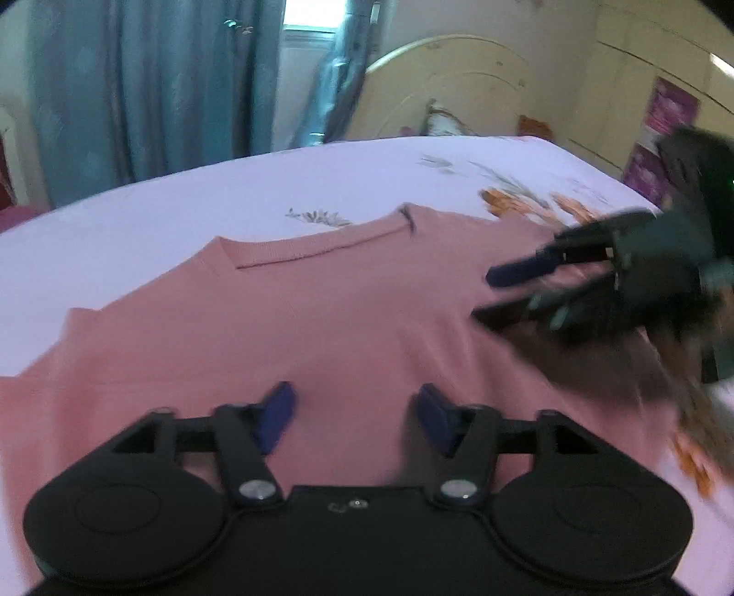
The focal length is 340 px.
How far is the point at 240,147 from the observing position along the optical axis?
1040mm

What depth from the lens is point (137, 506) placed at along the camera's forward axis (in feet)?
0.15

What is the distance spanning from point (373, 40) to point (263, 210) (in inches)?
52.43

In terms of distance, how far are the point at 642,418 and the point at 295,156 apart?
0.44 meters

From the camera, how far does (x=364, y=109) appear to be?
122.0 centimetres

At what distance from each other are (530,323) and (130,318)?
9.43 inches

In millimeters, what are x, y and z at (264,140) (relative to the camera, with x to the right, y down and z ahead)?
(-326, -597, 1049)

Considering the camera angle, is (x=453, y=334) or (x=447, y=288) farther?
(x=447, y=288)

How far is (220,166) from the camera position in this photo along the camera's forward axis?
13.61 inches

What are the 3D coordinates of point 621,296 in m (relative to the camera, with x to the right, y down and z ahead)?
(0.141, -0.008, 0.142)

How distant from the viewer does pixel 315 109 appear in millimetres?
1120

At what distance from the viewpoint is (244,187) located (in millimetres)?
312

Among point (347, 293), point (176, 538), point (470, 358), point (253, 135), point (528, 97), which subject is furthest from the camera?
point (528, 97)

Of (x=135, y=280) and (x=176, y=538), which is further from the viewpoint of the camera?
(x=135, y=280)

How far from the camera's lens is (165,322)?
17.0cm

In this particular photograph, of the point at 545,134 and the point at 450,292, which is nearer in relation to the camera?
the point at 450,292

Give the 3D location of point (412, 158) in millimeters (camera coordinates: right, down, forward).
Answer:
(74, -210, 432)

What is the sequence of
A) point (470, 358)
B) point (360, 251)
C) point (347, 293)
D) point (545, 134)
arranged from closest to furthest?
point (470, 358)
point (347, 293)
point (360, 251)
point (545, 134)

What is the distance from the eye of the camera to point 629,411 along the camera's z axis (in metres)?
0.16

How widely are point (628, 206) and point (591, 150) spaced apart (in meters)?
2.00

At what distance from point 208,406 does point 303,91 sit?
4.322ft

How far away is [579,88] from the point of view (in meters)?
1.72

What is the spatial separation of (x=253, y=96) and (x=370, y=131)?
1.824 ft
